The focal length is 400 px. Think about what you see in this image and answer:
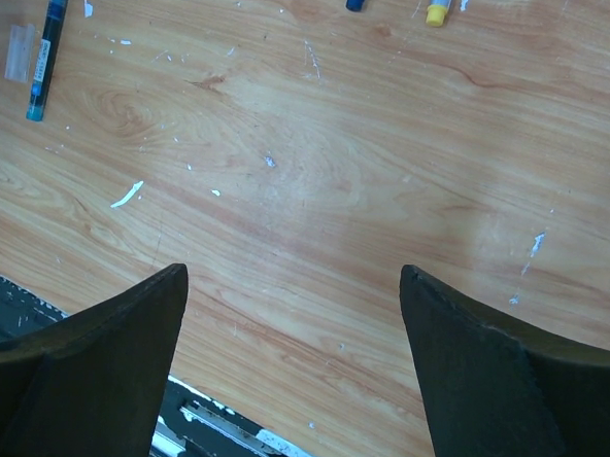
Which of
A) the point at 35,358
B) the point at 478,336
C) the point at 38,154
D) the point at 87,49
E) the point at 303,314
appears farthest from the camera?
the point at 38,154

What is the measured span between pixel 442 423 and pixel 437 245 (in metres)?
0.132

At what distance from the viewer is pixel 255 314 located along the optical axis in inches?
10.41

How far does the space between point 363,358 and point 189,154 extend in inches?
6.81

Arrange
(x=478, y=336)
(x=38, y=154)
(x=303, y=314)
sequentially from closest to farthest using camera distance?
(x=478, y=336) → (x=303, y=314) → (x=38, y=154)

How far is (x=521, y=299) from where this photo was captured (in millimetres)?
218

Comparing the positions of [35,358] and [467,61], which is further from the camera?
[467,61]

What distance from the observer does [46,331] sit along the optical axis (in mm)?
85

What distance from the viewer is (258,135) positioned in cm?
25.1

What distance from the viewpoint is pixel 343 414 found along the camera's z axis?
0.254 m

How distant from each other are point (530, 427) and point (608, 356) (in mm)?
19

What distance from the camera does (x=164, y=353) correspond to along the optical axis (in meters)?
0.124

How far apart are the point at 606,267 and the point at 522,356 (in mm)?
176

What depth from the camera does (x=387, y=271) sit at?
0.237m

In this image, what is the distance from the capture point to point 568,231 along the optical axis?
20.9 cm

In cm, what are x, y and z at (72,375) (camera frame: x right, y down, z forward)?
(-4.3, 2.7, 7.3)

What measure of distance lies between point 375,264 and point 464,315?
141 mm

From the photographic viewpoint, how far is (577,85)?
0.659 feet

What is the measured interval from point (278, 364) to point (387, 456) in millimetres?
87

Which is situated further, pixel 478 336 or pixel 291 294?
pixel 291 294

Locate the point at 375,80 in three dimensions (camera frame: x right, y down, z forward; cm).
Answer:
(4.0, -8.5, 22.8)

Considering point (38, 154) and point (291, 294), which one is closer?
point (291, 294)

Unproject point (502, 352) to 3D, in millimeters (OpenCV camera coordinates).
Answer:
(38, 24, 78)
